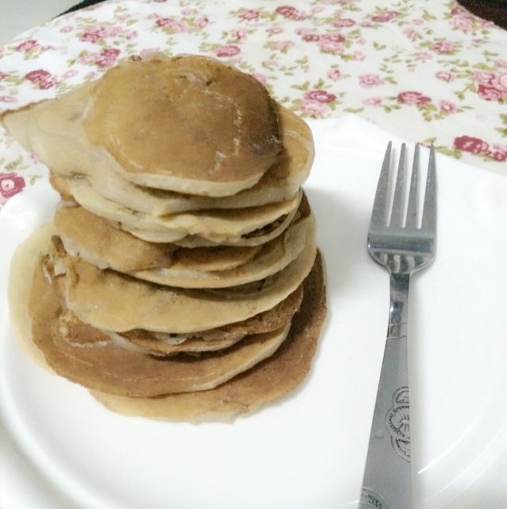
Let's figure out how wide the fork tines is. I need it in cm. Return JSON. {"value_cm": 2.5}
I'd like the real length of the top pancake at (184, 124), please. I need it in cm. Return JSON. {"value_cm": 5.9}
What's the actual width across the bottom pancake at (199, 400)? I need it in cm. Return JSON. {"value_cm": 10.6}
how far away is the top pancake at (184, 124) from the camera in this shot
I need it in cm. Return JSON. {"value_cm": 25.5}
